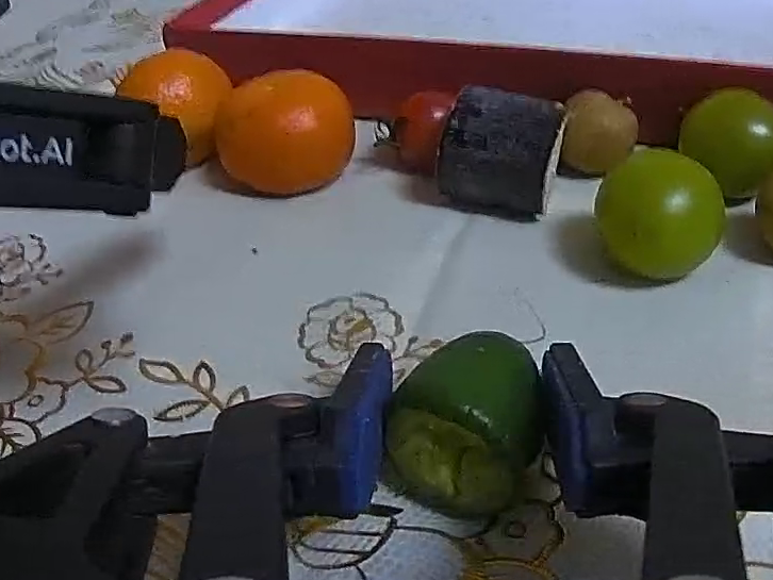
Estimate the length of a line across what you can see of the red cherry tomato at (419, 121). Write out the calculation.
Physical size: about 2.6 cm
Opposite edges: (406, 170), (428, 92)
Size in the image = sqrt((428 - 406)^2 + (170 - 92)^2) = 81 px
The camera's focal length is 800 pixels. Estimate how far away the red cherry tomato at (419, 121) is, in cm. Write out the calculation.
Depth = focal length * physical size / size in the image = 800 * 2.6 / 81 = 25.7 cm
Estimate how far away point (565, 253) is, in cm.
22.0
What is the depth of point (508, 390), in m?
0.13
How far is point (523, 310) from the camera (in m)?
0.20
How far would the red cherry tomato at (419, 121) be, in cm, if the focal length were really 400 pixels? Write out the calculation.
Depth = focal length * physical size / size in the image = 400 * 2.6 / 81 = 12.8 cm
